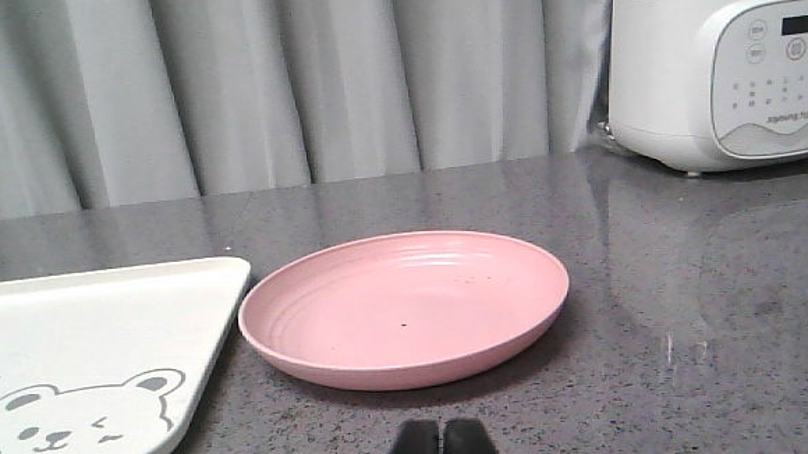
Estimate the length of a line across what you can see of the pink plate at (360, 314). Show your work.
True size ≈ 18.6 cm
Edges: (240, 327), (566, 294)
Size in pixels = √((566 - 240)² + (327 - 294)²) = 328 px
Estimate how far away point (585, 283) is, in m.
0.471
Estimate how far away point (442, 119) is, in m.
0.813
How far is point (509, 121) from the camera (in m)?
0.811
